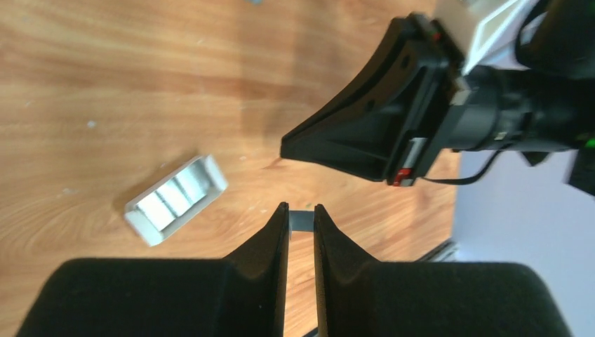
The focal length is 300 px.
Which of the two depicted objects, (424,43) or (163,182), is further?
(163,182)

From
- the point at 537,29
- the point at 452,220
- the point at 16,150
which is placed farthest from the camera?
the point at 452,220

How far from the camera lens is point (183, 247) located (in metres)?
0.225

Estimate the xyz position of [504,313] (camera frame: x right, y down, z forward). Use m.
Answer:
(0.021, 0.015, 0.031)

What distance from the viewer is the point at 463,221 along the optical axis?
2.290 ft

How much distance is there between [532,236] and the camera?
60.6 cm

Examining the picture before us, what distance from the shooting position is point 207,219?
0.236m

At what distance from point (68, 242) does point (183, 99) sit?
0.111m

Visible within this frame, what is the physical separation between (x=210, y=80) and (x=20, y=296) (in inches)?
6.66

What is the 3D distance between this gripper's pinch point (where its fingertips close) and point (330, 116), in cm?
8.5

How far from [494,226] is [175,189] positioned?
26.83 inches

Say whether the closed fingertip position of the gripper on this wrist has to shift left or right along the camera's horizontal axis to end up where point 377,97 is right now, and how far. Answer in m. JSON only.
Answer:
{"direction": "right", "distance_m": 0.046}

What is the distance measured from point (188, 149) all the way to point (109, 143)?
0.163 ft

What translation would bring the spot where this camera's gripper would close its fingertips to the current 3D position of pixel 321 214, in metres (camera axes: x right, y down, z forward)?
(0.008, -0.001, -0.025)

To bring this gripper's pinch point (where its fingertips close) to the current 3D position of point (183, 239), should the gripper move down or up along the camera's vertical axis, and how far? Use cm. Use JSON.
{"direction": "down", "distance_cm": 3.2}

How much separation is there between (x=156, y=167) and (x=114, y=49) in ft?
0.245

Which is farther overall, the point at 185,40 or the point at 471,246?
the point at 471,246

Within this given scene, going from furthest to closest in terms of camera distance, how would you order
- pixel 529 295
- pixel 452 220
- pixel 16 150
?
pixel 452 220 → pixel 16 150 → pixel 529 295

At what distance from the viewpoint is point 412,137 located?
0.619 ft

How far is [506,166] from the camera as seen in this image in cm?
61.7

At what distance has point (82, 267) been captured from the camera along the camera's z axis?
34 mm

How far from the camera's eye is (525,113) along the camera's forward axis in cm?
18.9

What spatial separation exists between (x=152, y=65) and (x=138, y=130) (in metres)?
0.042

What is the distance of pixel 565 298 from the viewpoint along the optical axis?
583mm

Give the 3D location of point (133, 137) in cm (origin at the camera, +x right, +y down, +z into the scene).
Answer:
(-10.7, -2.2, 19.0)

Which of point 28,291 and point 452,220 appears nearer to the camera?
point 28,291

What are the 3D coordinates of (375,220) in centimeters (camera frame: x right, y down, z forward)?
(10.0, 6.8, 42.1)
